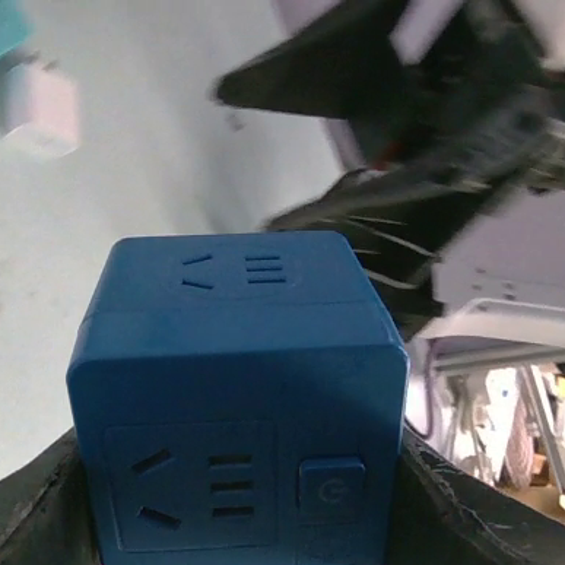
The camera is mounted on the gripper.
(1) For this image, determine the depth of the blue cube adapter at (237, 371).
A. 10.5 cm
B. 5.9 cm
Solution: A
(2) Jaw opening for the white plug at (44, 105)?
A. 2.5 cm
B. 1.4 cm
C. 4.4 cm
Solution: C
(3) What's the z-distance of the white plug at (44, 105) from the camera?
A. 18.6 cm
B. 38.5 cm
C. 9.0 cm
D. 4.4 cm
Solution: B
